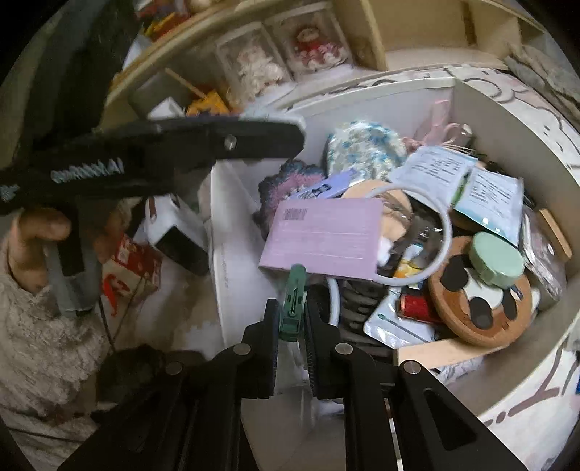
Find the depth of the spot at (453, 220). Answer in cm. Format: JSON
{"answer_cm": 15.3}

At what distance from the camera does the spot at (162, 116) appear in cm? Format: JSON
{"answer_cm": 37.8}

At what distance from the camera does the spot at (258, 265) appear in cm? Format: JSON
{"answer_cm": 19.1}

